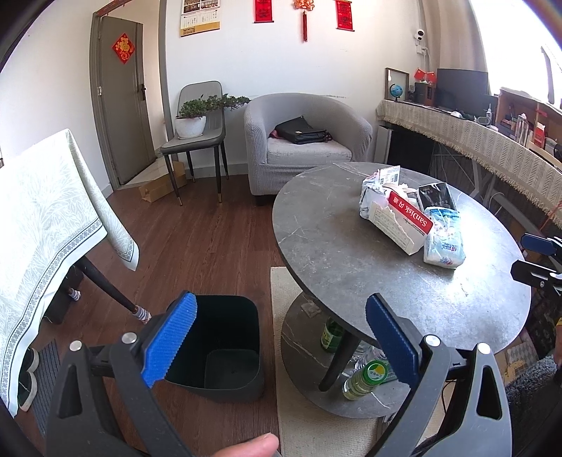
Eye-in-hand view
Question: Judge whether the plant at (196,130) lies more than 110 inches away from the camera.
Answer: no

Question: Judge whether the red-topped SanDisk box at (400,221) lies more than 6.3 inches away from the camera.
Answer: yes

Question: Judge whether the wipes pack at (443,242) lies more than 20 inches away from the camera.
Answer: no

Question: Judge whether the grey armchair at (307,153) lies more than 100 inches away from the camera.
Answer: no

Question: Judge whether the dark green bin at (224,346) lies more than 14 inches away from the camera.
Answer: yes

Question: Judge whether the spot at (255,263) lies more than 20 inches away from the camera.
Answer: yes

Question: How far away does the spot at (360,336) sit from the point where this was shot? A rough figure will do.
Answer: around 6 inches

